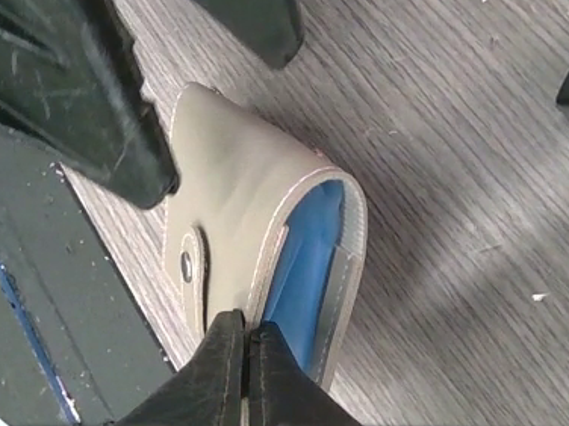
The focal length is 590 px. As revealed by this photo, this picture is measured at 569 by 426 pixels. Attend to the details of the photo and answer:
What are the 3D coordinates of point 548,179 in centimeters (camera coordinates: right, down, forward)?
(7.8, -1.0, 18.0)

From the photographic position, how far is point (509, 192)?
18.5 cm

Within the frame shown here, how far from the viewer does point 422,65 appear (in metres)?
0.199

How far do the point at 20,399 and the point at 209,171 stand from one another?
0.582 ft

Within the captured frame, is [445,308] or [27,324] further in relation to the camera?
[27,324]

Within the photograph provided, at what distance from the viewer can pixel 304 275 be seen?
0.472 ft

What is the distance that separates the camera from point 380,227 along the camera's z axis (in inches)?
7.95

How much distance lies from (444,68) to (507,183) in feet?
0.140

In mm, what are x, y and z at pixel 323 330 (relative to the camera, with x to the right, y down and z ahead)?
(10, 31, 157)

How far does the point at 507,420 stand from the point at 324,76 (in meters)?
0.129

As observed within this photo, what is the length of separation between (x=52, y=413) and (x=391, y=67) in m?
0.208

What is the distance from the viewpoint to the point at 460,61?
194 mm

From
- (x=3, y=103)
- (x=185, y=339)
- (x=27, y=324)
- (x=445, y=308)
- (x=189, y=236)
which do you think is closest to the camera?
(x=3, y=103)

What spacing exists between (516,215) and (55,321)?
0.201 metres

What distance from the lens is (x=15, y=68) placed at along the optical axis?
0.117 meters

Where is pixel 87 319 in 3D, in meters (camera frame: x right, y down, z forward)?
(-0.088, 0.047, 0.257)

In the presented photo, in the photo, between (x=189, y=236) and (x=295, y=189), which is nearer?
(x=295, y=189)

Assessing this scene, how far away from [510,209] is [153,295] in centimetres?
14.1

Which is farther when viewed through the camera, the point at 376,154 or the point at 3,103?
the point at 376,154

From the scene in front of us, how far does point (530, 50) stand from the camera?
185mm

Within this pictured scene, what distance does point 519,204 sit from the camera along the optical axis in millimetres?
183

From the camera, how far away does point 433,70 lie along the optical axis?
19.8 centimetres

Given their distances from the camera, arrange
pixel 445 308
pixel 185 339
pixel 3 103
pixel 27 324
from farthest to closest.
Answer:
pixel 27 324, pixel 185 339, pixel 445 308, pixel 3 103
